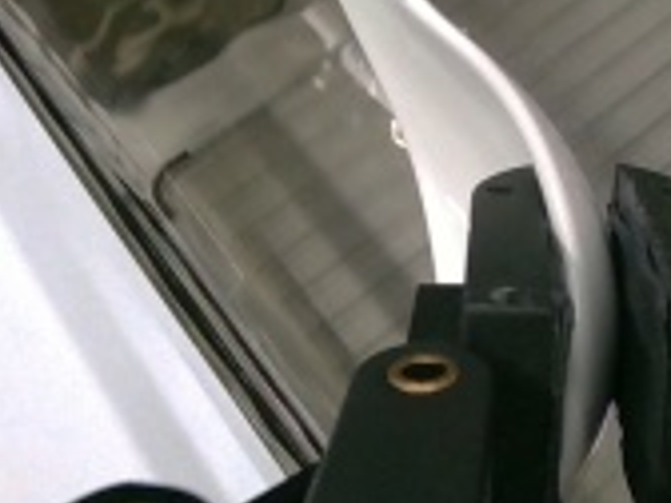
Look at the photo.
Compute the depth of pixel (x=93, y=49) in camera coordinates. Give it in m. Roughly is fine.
0.21
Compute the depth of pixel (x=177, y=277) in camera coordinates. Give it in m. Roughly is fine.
0.21
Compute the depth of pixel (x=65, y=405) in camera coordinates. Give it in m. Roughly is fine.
0.20
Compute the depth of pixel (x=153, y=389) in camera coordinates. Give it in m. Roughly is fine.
0.20
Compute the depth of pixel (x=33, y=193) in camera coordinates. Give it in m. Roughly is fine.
0.23
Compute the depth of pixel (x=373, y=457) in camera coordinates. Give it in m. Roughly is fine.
0.06
